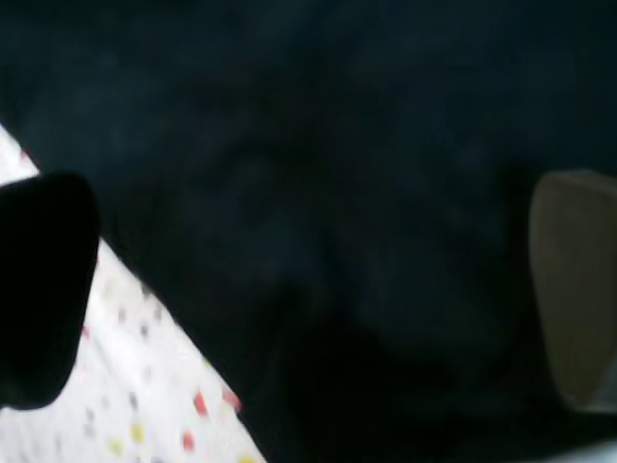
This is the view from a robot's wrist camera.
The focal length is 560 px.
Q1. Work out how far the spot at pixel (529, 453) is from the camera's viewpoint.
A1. 0.158 m

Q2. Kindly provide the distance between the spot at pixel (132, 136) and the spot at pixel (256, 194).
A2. 0.067 m

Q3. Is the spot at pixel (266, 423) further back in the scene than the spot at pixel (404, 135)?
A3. yes

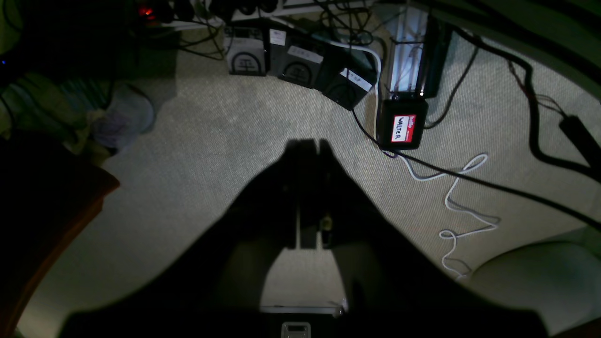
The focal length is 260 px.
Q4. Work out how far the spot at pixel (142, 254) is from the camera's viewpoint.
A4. 1.033 m

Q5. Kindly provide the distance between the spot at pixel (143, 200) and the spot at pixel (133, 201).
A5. 0.040 m

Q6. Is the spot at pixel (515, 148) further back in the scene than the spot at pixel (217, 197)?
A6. no

